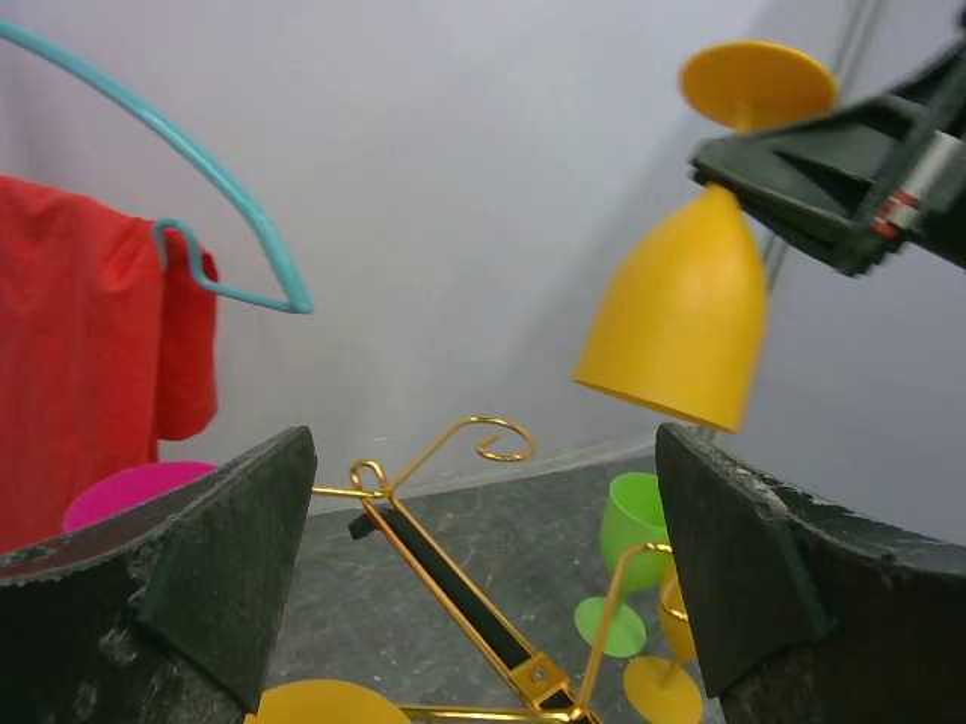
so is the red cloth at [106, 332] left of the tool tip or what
Yes

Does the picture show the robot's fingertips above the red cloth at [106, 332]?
No

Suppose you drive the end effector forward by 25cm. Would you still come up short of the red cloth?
No

